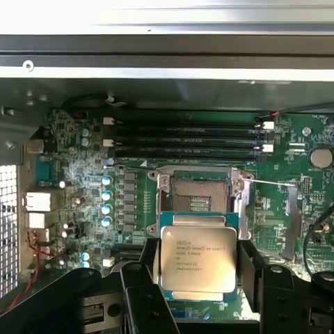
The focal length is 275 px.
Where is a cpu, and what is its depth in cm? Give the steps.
Location: (197, 259)
Opposite edges: (194, 300), (196, 215)
Span in pixels = sqrt((196 - 194)**2 + (300 - 215)**2) = 85 px
Actual span ~ 4.4 cm
Distance from the camera = focal length * actual span / span in pixels = 275 * 4.4 / 85 = 14.2 cm
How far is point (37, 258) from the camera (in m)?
0.272
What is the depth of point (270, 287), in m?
0.090
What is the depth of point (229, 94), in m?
0.203
